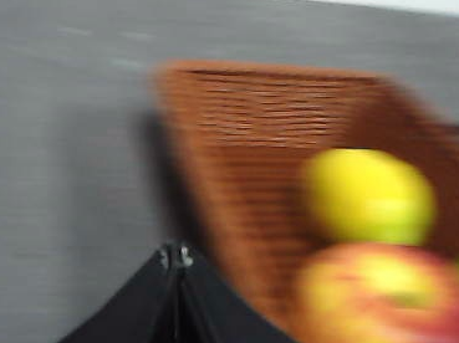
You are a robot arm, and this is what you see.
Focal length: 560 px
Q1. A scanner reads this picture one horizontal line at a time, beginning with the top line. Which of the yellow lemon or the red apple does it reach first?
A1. The yellow lemon.

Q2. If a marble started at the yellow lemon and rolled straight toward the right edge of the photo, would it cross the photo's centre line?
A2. No.

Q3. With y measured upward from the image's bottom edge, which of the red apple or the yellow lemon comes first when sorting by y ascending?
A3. The red apple.

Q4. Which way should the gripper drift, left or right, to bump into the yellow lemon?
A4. Right.

